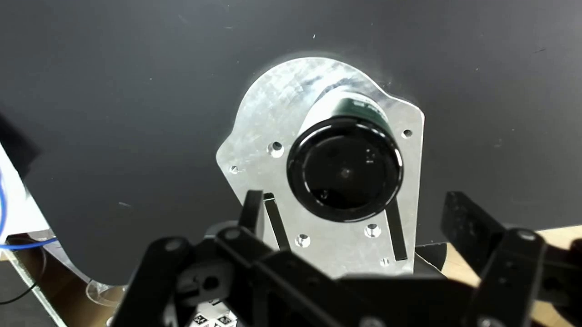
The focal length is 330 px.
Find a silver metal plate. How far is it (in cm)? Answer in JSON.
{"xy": [344, 252], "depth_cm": 33.4}
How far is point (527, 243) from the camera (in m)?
0.110
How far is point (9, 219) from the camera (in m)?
0.449
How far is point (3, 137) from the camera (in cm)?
36.8
